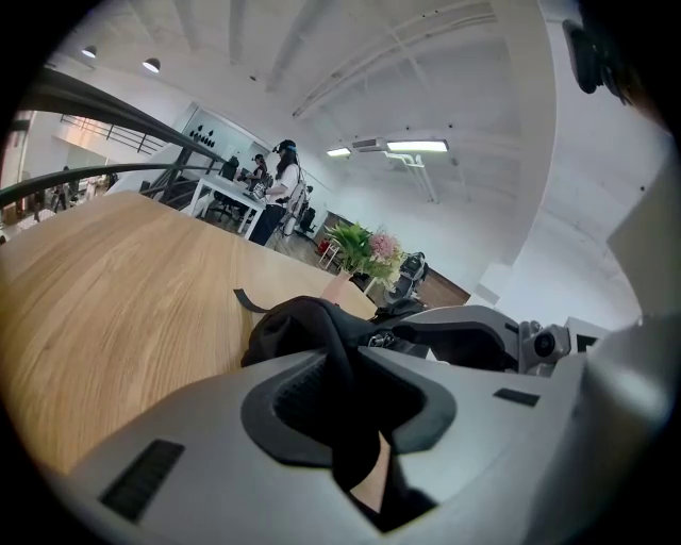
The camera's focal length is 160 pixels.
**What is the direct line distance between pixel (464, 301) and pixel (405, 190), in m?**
Roughly 3.015 metres

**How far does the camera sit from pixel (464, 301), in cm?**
Roughly 235.7 centimetres

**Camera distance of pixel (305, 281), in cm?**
Roughly 60.0 centimetres

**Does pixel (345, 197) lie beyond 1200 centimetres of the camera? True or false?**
False

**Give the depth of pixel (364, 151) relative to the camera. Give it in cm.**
Roughly 307.9 centimetres

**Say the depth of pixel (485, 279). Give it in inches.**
Roughly 79.0 inches

